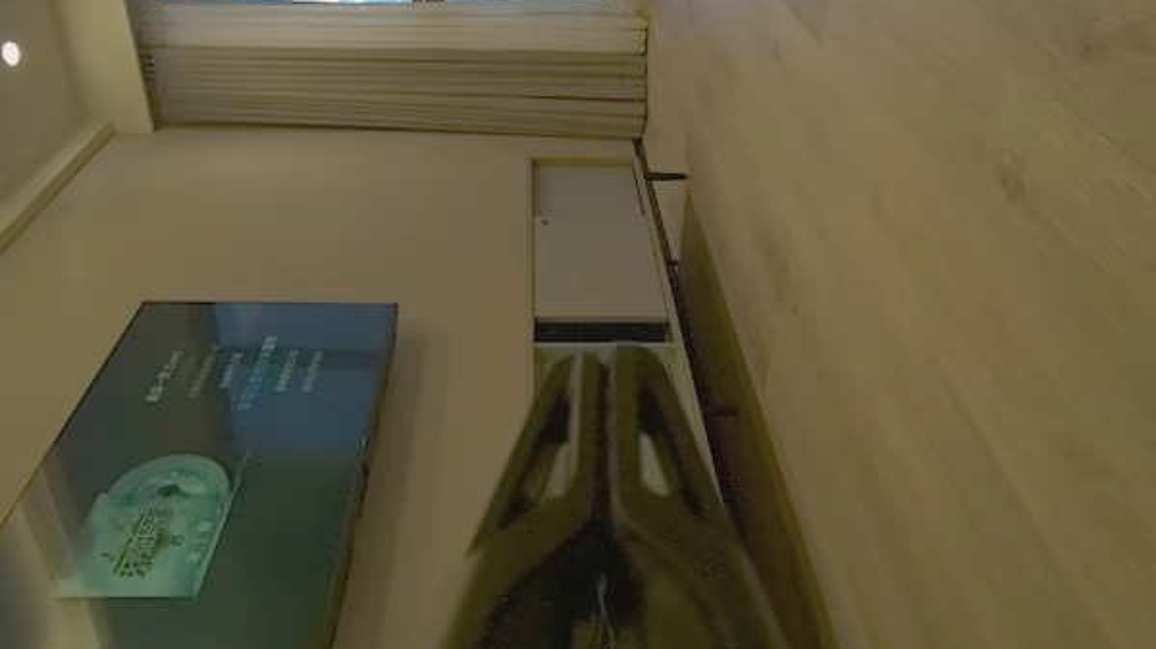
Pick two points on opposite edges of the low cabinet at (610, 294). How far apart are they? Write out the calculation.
Actual size ≈ 33.9 cm
Endpoints: (534, 294), (675, 294)
Apparent size = 675 - 534 = 141 px
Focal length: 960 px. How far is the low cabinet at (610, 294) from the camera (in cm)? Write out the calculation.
Depth = focal length * actual size / apparent size = 960 * 33.9 / 141 = 230.8 cm
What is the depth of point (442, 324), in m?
2.856
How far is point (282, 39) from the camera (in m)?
3.994
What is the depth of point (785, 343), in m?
1.922
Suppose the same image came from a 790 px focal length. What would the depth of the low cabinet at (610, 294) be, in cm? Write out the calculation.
Depth = focal length * actual size / apparent size = 790 * 33.9 / 141 = 189.9 cm
